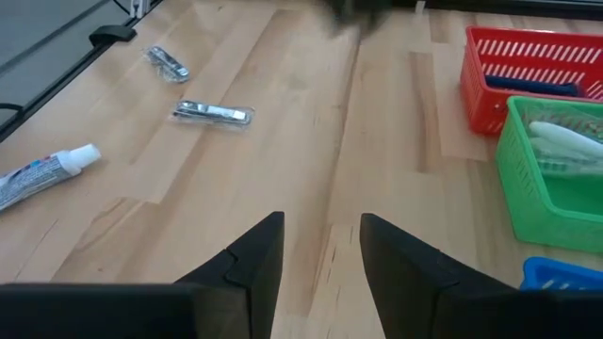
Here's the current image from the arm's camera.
As seen in the photo, which lies farther from the camera: pixel [378, 86] or pixel [153, 32]?
=> pixel [153, 32]
I want to know how far pixel [122, 276] is from the camera.
=> about 0.215 metres
Give me the range from the camera to pixel [432, 204].
=> about 0.248 metres
Check: pixel [572, 20] nearer than 0.3 metres to camera?
=> no
